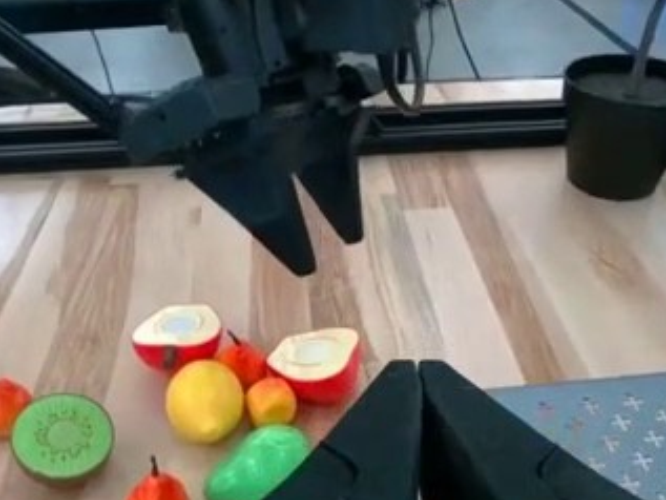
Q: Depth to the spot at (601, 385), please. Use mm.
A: Approx. 241 millimetres.
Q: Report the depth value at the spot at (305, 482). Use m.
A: Approx. 0.065 metres.
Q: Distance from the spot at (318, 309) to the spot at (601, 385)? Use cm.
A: Approx. 27.2 centimetres.
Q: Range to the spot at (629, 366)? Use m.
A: Approx. 0.439 metres.
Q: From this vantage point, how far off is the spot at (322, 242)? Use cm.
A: Approx. 56.3 centimetres.
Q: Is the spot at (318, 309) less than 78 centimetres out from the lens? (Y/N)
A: Y.
